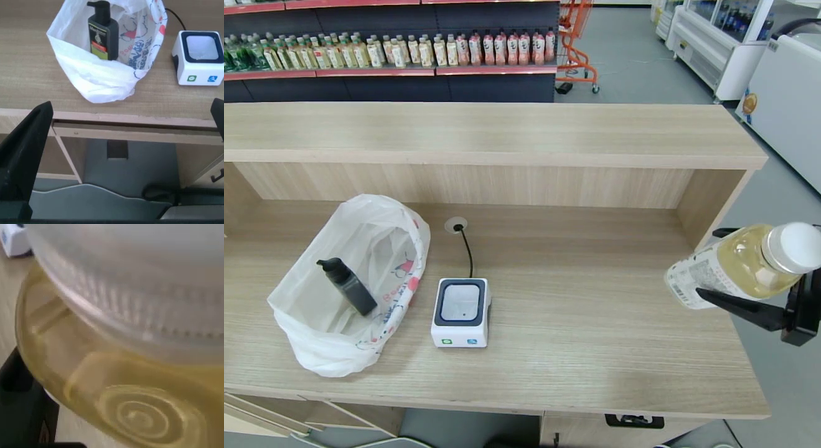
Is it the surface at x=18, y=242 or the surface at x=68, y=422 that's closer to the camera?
the surface at x=68, y=422
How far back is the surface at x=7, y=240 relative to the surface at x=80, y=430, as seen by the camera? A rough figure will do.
8 centimeters
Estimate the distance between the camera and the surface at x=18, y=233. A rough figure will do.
42 centimeters
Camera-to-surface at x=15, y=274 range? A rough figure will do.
45 centimeters
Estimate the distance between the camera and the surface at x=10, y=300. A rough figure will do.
43 centimeters
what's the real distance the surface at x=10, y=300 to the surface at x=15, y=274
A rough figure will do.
5 centimeters
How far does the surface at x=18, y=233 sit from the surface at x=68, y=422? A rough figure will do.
26 centimeters
